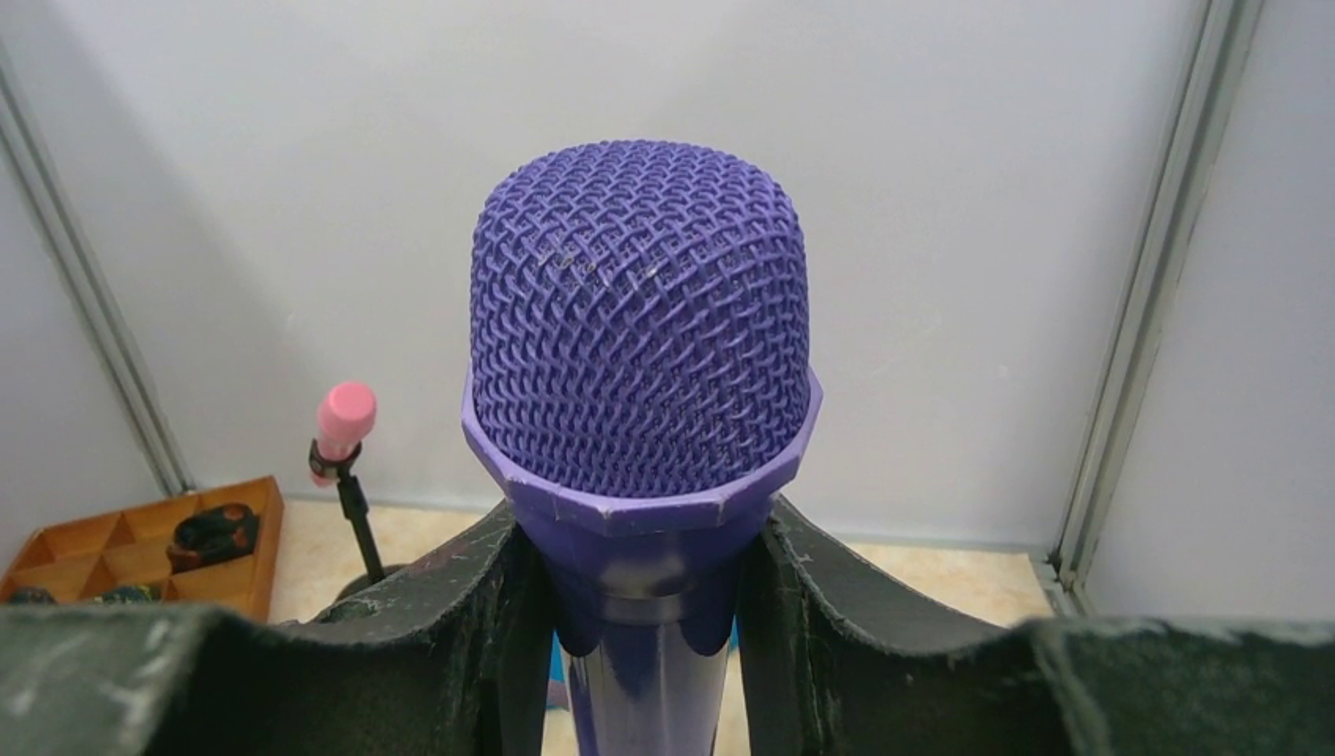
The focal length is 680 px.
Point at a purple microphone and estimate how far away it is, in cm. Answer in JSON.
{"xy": [641, 392], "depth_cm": 7.7}
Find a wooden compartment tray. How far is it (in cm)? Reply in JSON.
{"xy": [90, 555], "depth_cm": 78.2}
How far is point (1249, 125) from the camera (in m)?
0.529
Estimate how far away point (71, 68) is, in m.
0.743
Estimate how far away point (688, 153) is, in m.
0.086
